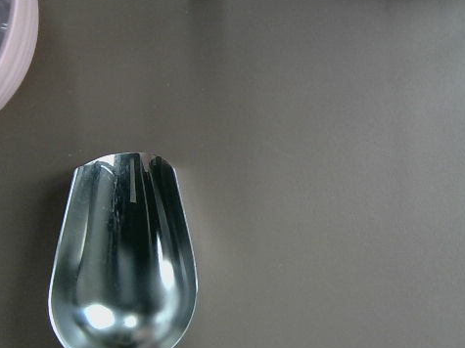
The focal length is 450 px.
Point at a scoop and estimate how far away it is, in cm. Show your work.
Position in the image: (124, 278)
Edge pixels: (53, 270), (196, 295)
Size in the image = √((196 - 53)² + (295 - 270)²) = 145 px
Physical size ≈ 9.7 cm
Depth = focal length × physical size / size in the image = 450 × 9.7 / 145 = 30.1 cm
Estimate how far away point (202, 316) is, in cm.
34.3
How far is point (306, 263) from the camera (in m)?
0.348
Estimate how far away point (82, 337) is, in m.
0.301
